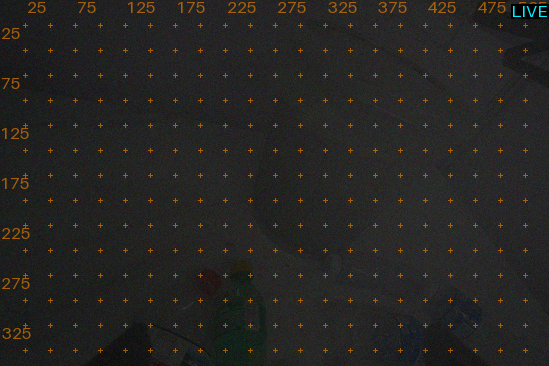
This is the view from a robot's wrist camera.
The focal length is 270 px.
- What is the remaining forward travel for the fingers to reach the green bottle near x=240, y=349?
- 12.7 cm from the fingertips.
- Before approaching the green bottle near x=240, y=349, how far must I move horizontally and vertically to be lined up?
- Roughly 5.0 cm left and 19.2 cm down.
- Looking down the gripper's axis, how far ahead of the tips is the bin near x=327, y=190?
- About 25.5 cm along the axis.
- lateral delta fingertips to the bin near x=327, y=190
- About 5.5 cm right, I think.
